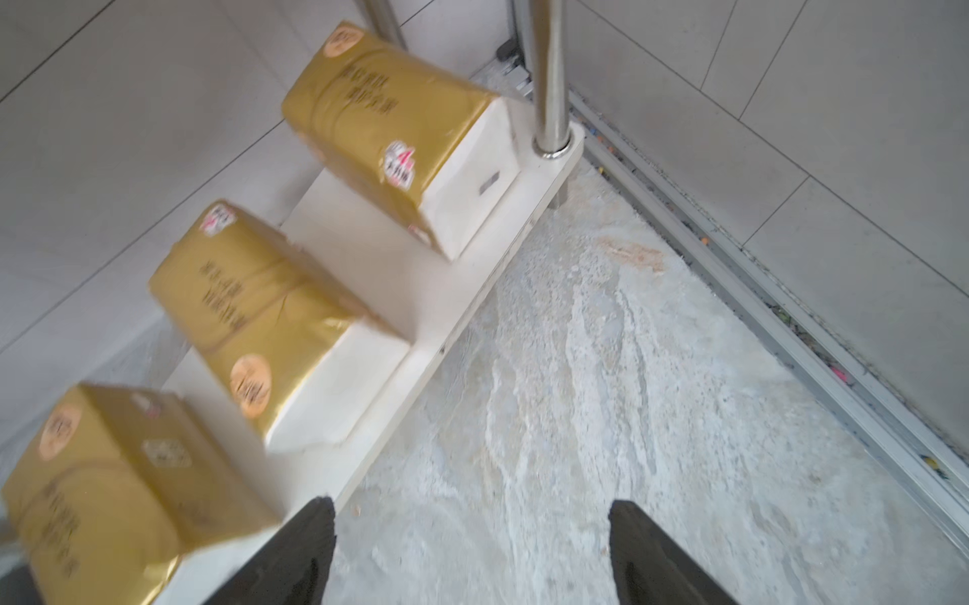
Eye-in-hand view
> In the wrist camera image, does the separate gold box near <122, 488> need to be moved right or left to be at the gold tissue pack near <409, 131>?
Right
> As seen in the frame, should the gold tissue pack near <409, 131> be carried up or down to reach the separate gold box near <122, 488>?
Down
